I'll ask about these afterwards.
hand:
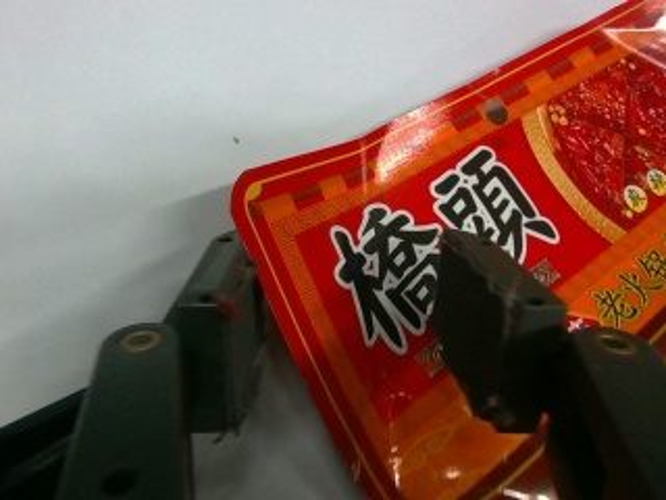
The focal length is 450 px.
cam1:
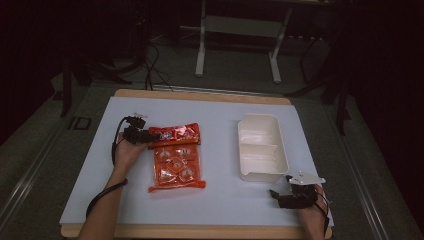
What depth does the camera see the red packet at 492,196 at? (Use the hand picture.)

13.8 cm

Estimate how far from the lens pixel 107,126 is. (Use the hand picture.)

11.5 cm

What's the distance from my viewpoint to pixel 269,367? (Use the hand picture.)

10.8 cm

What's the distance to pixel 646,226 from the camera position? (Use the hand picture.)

15.2 cm

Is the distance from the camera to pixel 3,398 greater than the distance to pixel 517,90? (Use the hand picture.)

no

